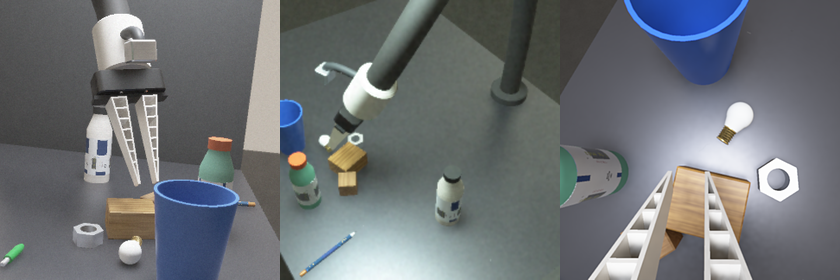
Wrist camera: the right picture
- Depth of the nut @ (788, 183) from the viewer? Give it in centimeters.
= 19
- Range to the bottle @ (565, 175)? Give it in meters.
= 0.14
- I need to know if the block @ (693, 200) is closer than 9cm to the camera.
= No.
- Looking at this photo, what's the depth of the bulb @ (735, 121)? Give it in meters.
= 0.19
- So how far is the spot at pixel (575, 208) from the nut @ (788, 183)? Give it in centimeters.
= 21
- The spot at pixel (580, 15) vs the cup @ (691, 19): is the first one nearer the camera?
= No.
